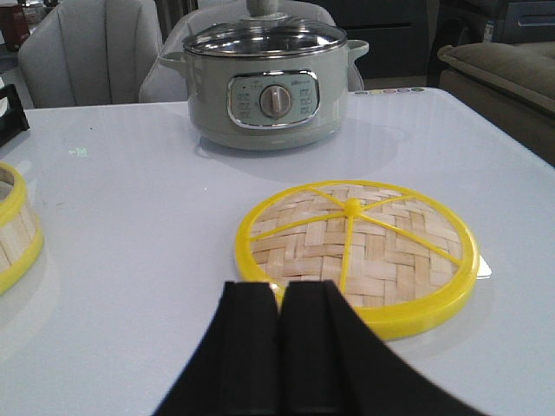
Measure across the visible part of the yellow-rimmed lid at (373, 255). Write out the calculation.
Actual size: about 21.6 cm
Endpoints: (249, 212), (472, 290)
Apparent size = sqrt((472 - 249)^2 + (290 - 212)^2) = 236 px
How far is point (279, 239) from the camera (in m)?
0.382
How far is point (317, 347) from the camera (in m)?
0.087
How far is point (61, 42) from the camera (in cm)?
139.4
